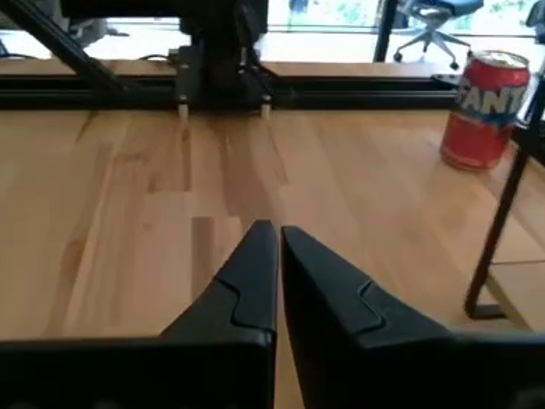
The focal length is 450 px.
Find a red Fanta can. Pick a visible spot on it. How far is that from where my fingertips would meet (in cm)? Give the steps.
Where the fingertips would meet: pixel (288, 242), depth ≈ 10.9 cm
Red Fanta can: pixel (492, 87), depth ≈ 44.9 cm
Forward = object depth − fingertip depth = 44.9 − 10.9 = 34.0 cm
Right of the fingertips ≈ 23.8 cm
Down from the fingertips ≈ -9.7 cm
Total distance = √(forward² + right² + down²) = √(34.0² + 23.8² + (-9.7)²) = 42.6 cm
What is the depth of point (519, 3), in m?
3.549
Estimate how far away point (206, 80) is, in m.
0.598
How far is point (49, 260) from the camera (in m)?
0.361
